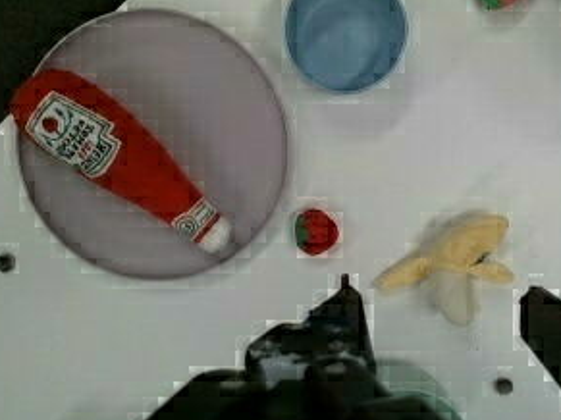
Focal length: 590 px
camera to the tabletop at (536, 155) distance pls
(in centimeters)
~57.4 centimeters
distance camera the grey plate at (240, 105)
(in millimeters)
~587 millimeters
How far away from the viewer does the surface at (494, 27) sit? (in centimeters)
~58.0 centimeters
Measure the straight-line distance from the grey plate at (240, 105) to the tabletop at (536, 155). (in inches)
~11.8 inches
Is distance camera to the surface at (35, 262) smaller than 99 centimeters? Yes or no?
yes
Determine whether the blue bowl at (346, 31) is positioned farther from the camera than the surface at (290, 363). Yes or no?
yes
